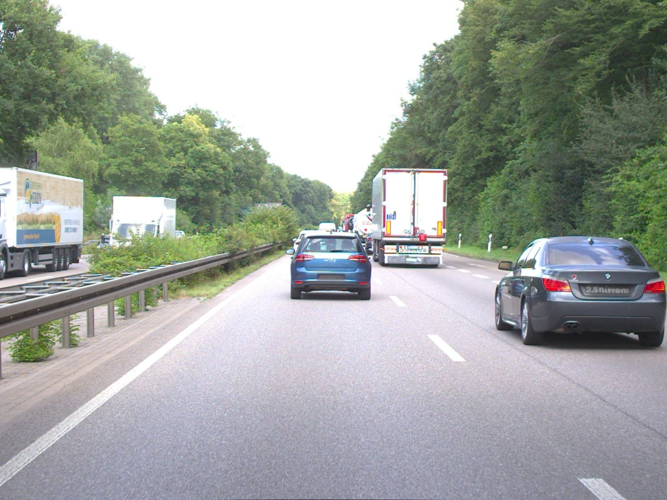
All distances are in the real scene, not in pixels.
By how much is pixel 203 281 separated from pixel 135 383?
2004 centimetres

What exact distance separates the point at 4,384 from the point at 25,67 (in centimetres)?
6393

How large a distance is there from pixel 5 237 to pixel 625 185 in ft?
73.6

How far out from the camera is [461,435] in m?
10.7

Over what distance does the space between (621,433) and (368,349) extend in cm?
746

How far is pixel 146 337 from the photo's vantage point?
1965cm

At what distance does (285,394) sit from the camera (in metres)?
13.1

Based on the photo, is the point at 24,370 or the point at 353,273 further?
the point at 353,273

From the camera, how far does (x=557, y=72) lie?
65.3 meters

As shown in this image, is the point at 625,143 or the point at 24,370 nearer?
the point at 24,370

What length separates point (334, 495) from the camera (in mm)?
8205

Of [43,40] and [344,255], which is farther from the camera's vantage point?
[43,40]

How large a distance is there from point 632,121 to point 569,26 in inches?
329

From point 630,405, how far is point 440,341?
6909 mm

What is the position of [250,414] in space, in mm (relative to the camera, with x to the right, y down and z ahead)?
(-684, 1345, 11757)

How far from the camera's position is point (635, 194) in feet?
172

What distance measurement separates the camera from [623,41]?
57.8 meters

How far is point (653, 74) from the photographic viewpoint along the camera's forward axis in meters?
59.8

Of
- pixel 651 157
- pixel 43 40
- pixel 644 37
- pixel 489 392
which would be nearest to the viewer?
pixel 489 392

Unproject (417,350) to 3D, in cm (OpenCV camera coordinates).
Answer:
(107, 126, 1812)

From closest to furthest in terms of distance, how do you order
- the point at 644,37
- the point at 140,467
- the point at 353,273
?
the point at 140,467 < the point at 353,273 < the point at 644,37

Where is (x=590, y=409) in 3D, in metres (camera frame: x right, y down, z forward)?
(2.21, 1.36, 12.29)

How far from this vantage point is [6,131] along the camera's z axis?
68779 mm
